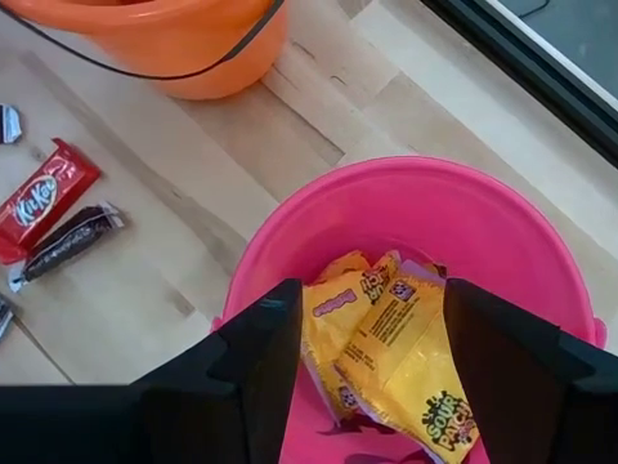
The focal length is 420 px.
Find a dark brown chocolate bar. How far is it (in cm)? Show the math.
Position in the image: (95, 219)
Endpoints: (11, 276), (116, 208)
Span in the image = √((116 - 11)² + (276 - 208)²) = 125 px
Real span ≈ 7.6 cm
Depth = focal length × real span / span in the image = 420 × 7.6 / 125 = 25.5 cm
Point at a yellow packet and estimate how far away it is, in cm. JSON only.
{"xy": [393, 365], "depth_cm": 20.7}
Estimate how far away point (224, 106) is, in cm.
29.8
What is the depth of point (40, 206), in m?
0.27
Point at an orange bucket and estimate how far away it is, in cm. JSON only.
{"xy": [198, 45], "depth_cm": 19.2}
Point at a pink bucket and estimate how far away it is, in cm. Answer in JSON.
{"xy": [416, 205], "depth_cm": 20.5}
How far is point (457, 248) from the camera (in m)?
0.22
